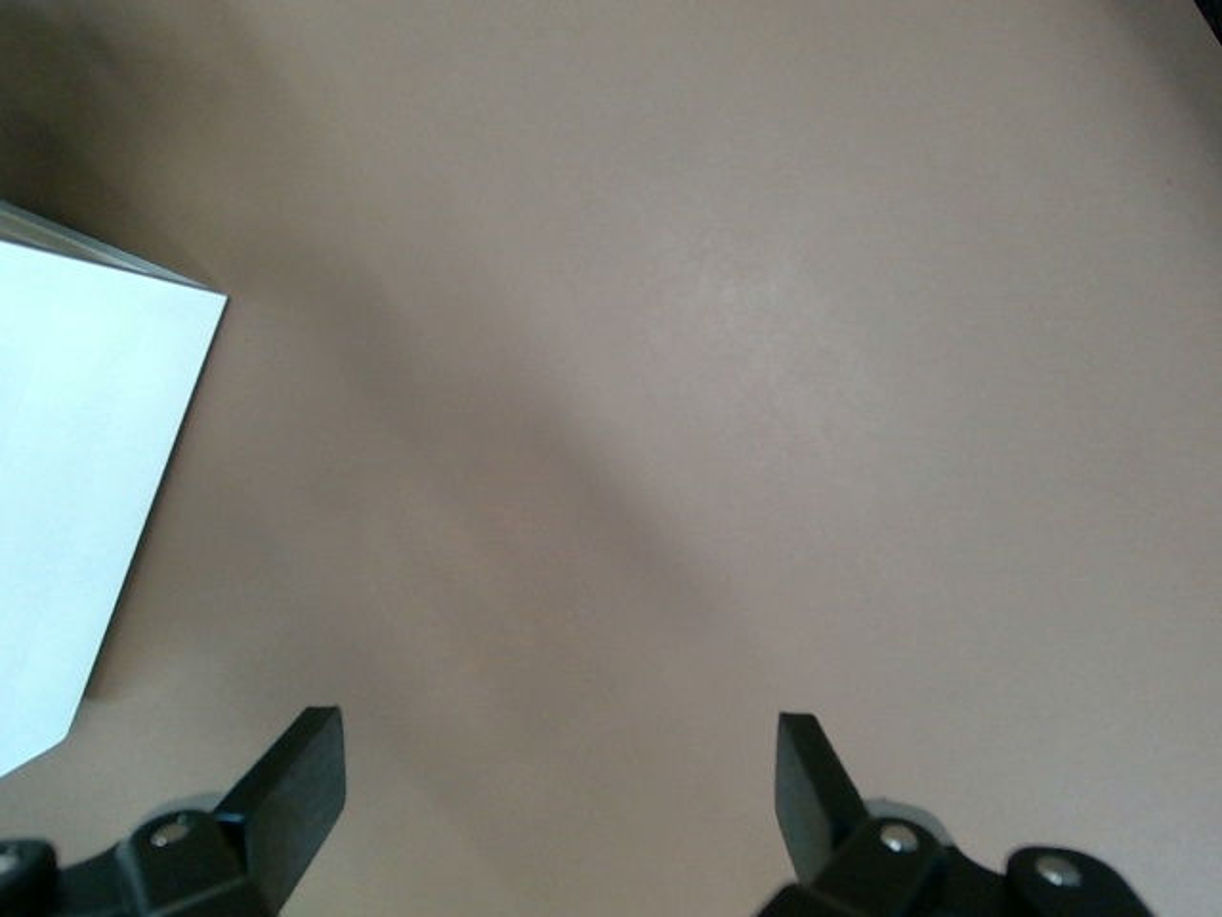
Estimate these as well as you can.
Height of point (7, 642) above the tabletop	9.9cm.
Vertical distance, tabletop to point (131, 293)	9.8cm.
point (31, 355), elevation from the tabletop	15.2cm.
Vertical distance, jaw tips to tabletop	34.6cm.
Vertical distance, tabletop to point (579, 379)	0.0cm.
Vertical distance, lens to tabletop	50.0cm.
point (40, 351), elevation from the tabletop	14.8cm.
